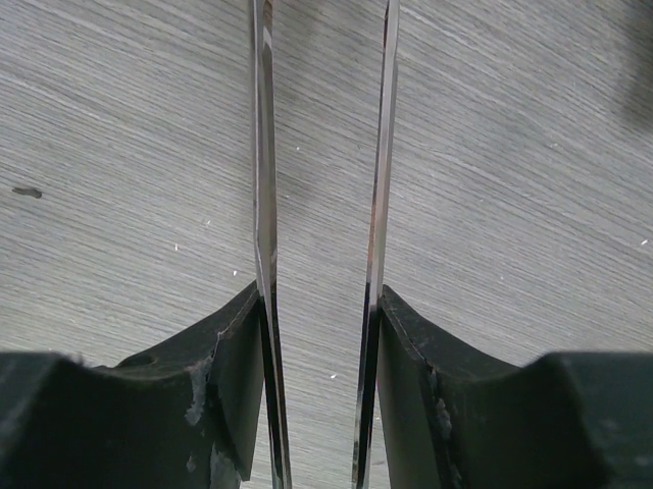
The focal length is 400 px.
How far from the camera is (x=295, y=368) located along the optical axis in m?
0.25

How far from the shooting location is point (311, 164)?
0.21 meters

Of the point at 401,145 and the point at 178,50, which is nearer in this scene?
the point at 178,50

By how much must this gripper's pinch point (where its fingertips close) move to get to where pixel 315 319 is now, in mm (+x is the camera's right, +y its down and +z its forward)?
(-5, 28, 92)

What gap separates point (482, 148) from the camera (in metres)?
0.21

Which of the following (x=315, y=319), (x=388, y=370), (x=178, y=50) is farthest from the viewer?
(x=315, y=319)

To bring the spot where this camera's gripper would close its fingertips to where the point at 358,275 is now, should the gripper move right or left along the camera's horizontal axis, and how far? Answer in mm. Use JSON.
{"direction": "right", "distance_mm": 21}

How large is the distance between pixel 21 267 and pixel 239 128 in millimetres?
141

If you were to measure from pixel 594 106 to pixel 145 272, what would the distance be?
10.23 inches

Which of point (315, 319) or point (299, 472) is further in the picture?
point (299, 472)

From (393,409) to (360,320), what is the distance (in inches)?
5.74

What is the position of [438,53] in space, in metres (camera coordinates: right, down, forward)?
(0.054, -0.094, 0.195)

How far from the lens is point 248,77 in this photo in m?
0.19

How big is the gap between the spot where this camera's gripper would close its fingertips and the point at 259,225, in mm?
81

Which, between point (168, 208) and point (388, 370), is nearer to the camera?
point (388, 370)

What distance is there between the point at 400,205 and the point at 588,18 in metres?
0.13

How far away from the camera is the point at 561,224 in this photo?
9.22 inches

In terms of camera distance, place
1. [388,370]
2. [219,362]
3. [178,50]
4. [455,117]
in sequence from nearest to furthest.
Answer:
[219,362] < [388,370] < [178,50] < [455,117]

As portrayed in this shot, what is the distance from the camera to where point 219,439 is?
80 millimetres

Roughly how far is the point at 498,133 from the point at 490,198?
0.04 m

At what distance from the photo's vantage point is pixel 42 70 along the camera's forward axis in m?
0.18

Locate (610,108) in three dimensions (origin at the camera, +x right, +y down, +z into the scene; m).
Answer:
(0.152, -0.073, 0.212)

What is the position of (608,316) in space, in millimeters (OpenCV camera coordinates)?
(185, 48, 261)

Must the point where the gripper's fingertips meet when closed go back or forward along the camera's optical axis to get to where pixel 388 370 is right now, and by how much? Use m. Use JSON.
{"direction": "back", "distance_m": 0.042}

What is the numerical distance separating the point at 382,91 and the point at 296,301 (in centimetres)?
12.5

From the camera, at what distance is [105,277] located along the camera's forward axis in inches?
8.65

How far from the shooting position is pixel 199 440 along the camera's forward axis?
6.8 cm
